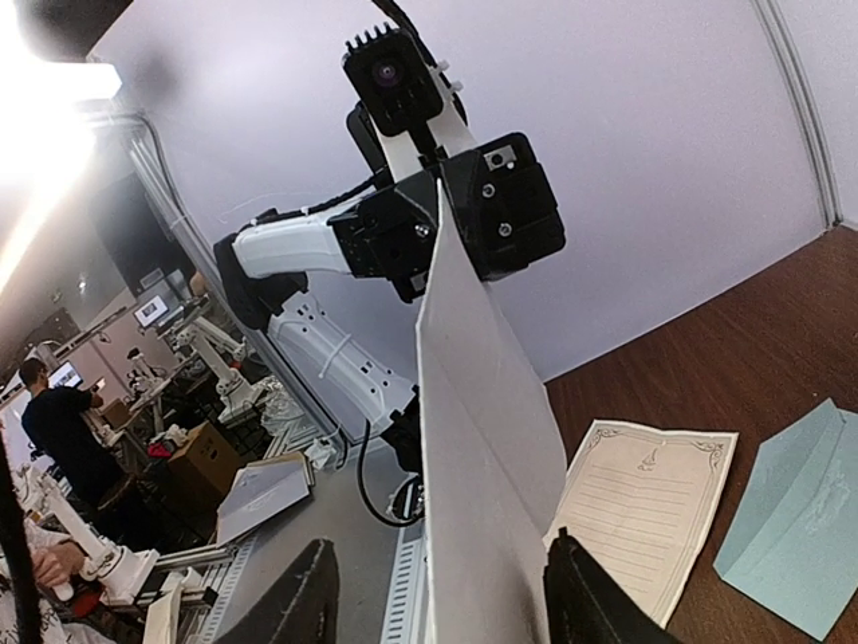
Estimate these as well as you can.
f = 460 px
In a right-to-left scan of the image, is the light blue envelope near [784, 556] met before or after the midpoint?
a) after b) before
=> b
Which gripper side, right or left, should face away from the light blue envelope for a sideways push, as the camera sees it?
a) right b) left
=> b
